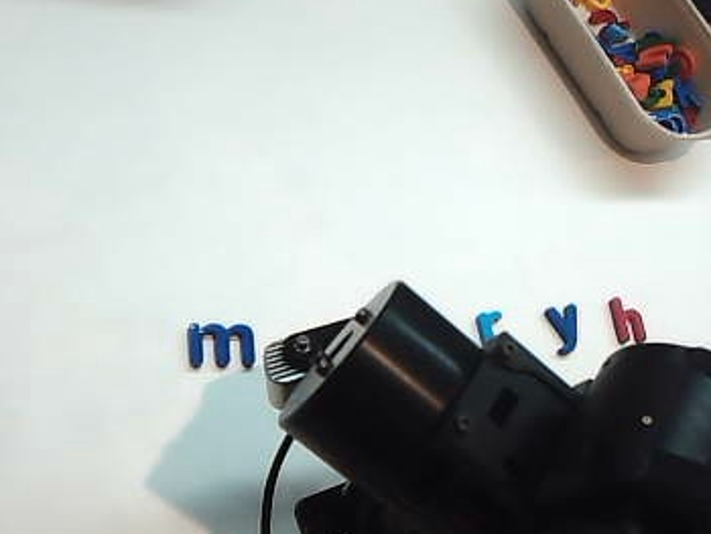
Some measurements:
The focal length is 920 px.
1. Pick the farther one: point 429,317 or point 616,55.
point 616,55
